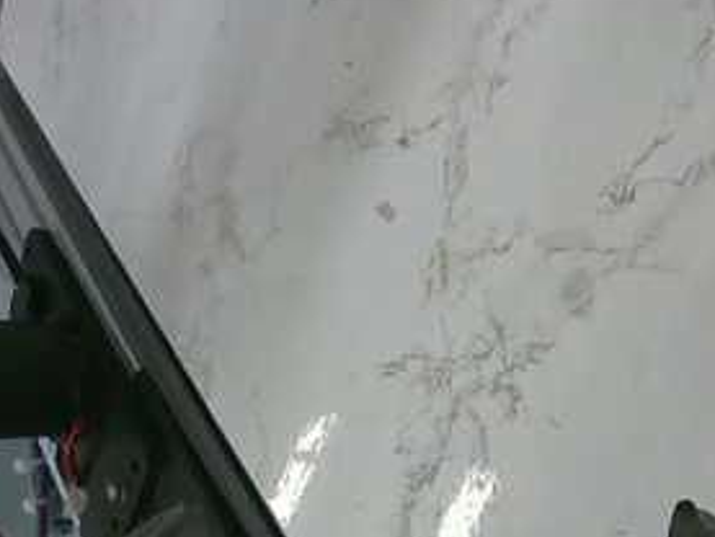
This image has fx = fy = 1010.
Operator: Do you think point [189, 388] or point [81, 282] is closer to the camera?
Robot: point [189, 388]
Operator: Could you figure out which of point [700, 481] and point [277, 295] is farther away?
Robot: point [277, 295]
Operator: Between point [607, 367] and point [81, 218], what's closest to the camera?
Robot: point [607, 367]
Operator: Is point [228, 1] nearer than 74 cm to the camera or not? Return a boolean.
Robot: True
